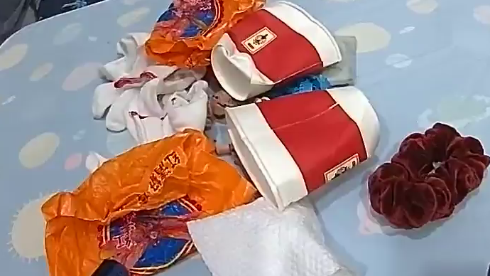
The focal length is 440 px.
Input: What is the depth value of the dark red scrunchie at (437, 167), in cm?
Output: roughly 28.4 centimetres
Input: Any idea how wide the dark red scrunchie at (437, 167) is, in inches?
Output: roughly 2.1 inches
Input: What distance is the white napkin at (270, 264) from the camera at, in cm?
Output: roughly 23.3 centimetres
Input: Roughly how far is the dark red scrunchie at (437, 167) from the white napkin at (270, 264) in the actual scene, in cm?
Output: roughly 12.9 centimetres
